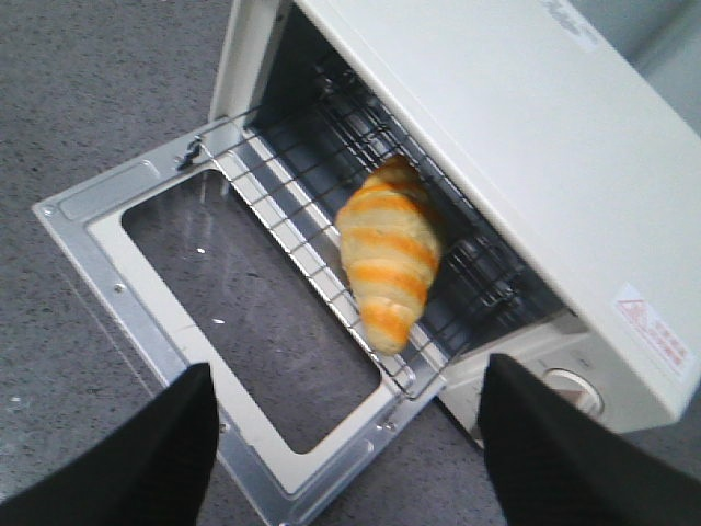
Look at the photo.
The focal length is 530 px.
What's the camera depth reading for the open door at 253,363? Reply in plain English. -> 16.3 in or so.
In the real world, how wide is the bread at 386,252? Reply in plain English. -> Looks like 2.8 in.
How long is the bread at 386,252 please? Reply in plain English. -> Best guess, 4.4 in.
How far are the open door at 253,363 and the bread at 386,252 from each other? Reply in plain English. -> Approximately 5.6 in.
